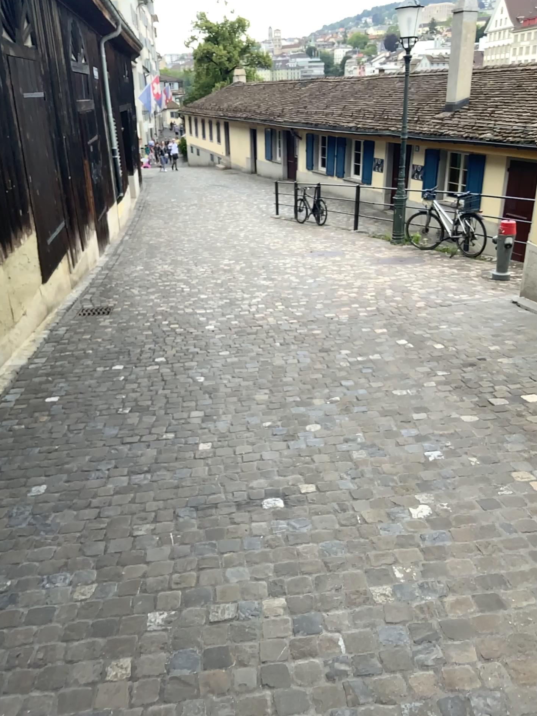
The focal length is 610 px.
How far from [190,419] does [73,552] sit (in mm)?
1410

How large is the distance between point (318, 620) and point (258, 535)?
567 mm

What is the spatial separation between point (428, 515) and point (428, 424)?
99cm

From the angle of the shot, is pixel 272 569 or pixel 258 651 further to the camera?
pixel 272 569

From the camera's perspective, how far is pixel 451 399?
3.89 metres

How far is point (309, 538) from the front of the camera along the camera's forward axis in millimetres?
2539

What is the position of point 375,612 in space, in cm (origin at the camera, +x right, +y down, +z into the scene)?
(36, 87, 210)

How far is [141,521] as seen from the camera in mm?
2752

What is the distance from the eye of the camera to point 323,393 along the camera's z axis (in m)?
4.14

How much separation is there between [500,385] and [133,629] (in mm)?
2884

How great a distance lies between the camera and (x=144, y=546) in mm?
2559

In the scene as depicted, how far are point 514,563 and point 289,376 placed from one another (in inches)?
94.9

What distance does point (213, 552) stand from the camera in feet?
8.16

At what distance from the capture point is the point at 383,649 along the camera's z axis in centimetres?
194

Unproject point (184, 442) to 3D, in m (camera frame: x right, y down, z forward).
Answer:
(-0.49, 0.49, 3.54)

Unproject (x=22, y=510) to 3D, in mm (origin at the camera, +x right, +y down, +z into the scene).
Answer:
(-1178, 730, 2926)

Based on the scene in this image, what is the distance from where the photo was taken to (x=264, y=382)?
14.4 feet

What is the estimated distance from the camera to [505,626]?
1997mm

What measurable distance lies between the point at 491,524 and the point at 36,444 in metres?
2.59
